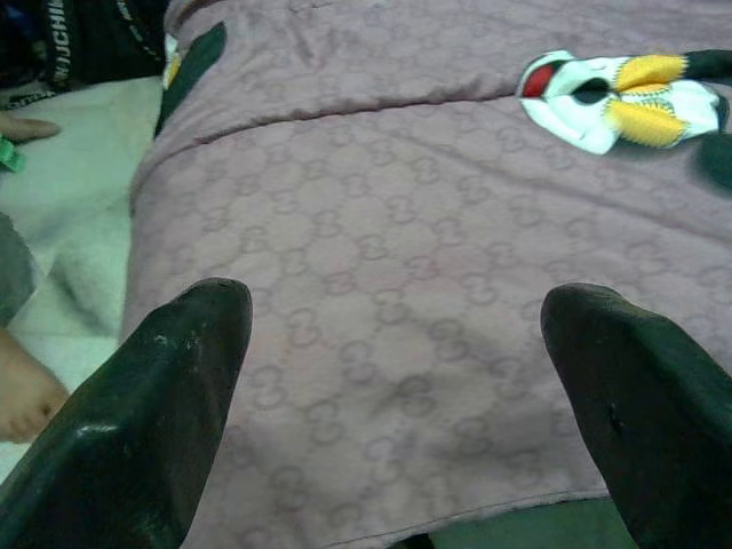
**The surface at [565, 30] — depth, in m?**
0.276

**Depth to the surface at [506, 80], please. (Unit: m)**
0.246

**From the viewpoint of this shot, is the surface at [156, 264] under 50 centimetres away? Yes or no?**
Yes.

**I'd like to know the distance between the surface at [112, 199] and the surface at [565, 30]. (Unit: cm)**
78.4

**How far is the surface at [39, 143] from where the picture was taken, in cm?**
88.9

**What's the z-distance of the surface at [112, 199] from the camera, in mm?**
817

